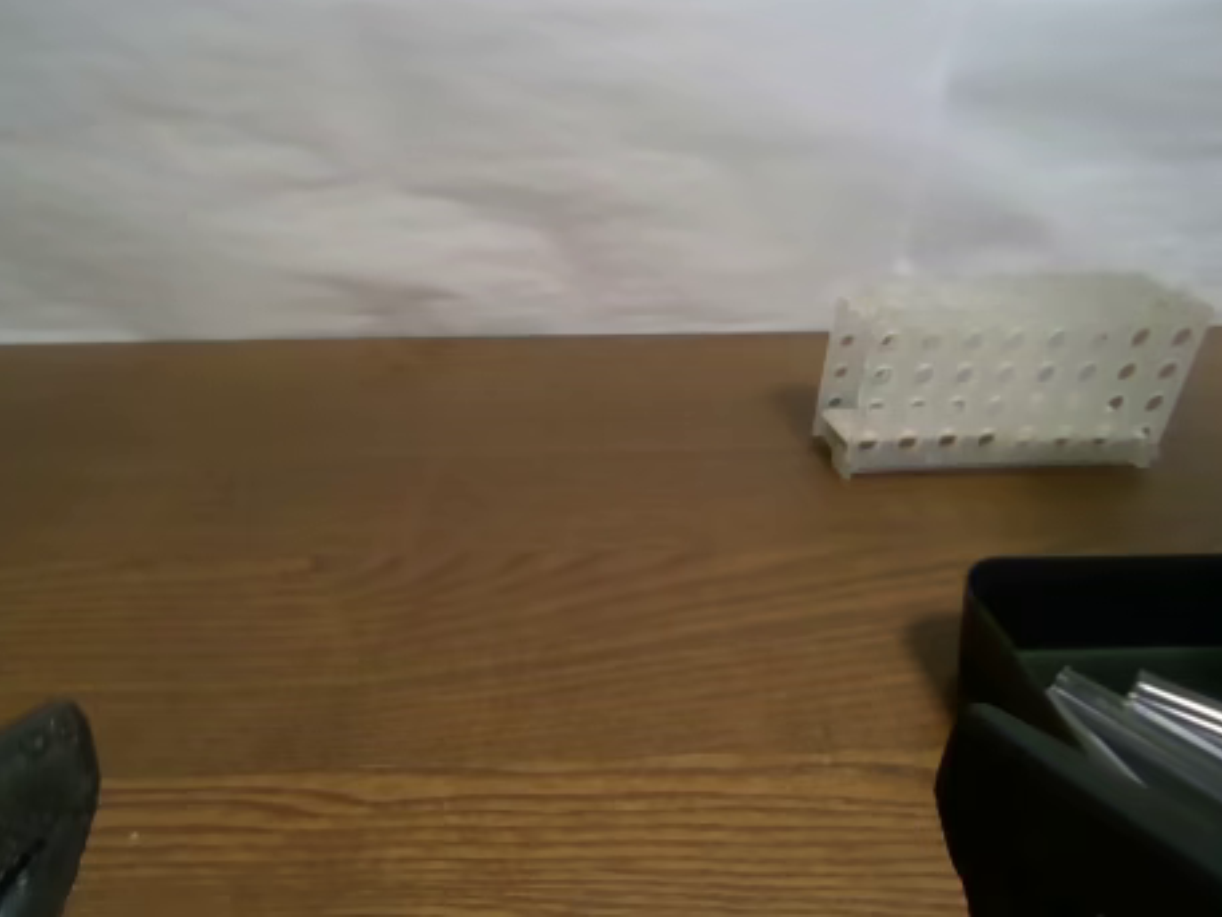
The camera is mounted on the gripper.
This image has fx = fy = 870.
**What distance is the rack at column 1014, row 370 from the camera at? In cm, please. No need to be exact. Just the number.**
45

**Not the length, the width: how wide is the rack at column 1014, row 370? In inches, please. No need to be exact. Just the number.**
4

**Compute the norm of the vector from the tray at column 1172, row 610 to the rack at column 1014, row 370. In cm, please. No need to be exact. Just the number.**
15

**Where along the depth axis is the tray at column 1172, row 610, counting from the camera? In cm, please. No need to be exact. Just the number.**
34

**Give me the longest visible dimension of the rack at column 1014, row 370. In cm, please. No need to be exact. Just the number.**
19

